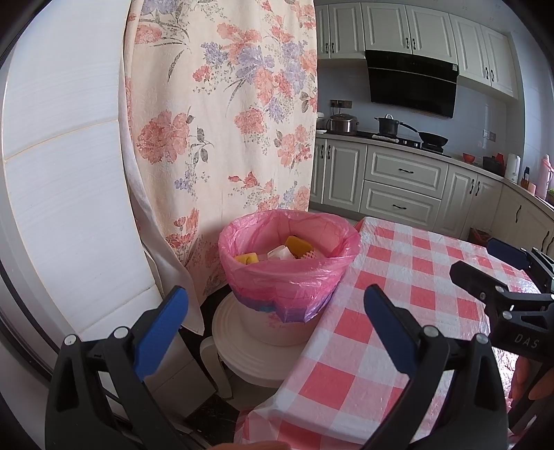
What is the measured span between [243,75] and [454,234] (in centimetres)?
194.7

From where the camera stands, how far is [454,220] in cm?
135.4

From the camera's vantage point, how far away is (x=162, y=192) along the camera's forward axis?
1.095 feet

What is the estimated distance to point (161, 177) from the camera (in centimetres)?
32.4

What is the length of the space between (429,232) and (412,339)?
0.63 meters

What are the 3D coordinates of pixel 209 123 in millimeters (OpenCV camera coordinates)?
(-139, -219, 396)

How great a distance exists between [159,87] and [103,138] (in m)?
0.13

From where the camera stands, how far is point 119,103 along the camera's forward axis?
214mm

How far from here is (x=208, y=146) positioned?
0.41 meters

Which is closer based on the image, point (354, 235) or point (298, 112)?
point (354, 235)

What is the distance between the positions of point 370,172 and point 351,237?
5.155 feet

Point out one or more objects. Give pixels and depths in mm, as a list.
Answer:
- white stool [242,350]: 392 mm
- flowered curtain [221,121]: 421 mm
- bin [289,273]: 289 mm

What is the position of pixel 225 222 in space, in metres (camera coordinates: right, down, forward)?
(-0.125, -0.013, 0.526)

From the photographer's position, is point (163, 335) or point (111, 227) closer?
point (163, 335)

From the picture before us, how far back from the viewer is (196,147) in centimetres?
38.8

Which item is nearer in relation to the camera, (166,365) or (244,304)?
(244,304)

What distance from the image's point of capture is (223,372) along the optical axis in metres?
0.50

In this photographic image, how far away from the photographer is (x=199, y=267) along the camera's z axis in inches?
17.18
